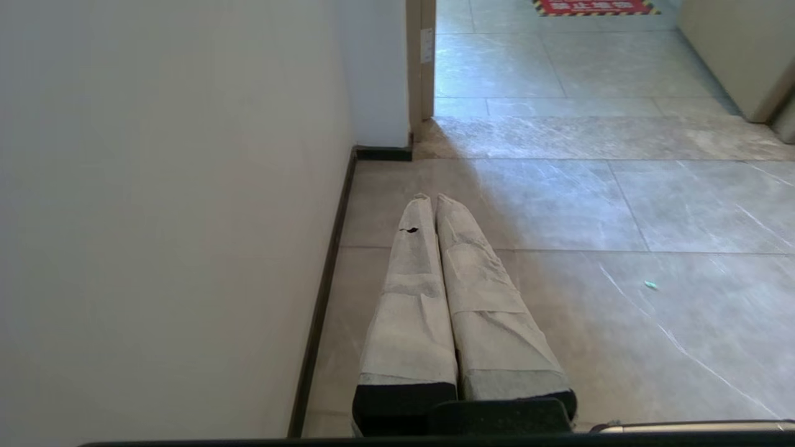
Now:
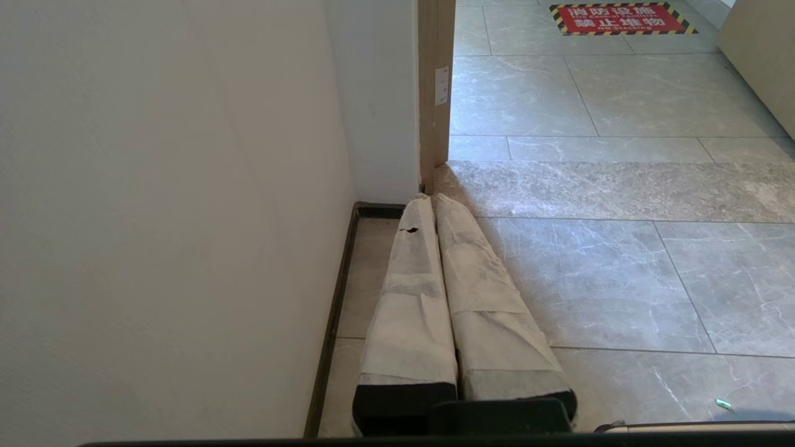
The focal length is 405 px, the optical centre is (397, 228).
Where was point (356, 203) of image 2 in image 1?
[354, 147]
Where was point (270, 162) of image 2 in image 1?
[293, 71]
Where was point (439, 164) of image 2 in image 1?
[426, 118]
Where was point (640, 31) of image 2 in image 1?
[609, 12]
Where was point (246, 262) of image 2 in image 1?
[279, 135]
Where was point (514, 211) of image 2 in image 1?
[490, 153]
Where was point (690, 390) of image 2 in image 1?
[626, 277]
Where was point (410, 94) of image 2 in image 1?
[399, 44]
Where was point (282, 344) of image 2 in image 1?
[301, 217]
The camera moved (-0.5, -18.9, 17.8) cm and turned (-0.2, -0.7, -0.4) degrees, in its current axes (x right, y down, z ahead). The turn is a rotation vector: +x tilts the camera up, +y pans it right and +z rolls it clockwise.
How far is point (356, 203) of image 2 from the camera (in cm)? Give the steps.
Same point in image 1: (354, 147)
Lens distortion: small
Without the rotation = (354, 147) rotated by (0.2, 0.7, 0.4) degrees = (360, 145)
Disparity in y = 145 − 203 = -58 px
Pixels from centre = 145 − 228 = -83 px
Depth = (focal length × move down − pixels from centre × move ahead) ÷ disparity = (405 × (-18.9) − (-83) × 17.8) ÷ (-58) = (-7654.5 − (-1477.4)) ÷ (-58) = -6177.1 ÷ (-58) = 106.5 cm
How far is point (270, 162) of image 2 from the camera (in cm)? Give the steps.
Same point in image 1: (293, 71)
Lens distortion: small
Without the rotation = (293, 71) rotated by (0.2, 0.7, 0.4) degrees = (299, 69)
Disparity in y = 69 − 162 = -93 px
Pixels from centre = 69 − 228 = -159 px
Depth = (focal length × move down − pixels from centre × move ahead) ÷ disparity = (405 × (-18.9) − (-159) × 17.8) ÷ (-93) = (-7654.5 − (-2830.2)) ÷ (-93) = -4824.3 ÷ (-93) = 51.9 cm
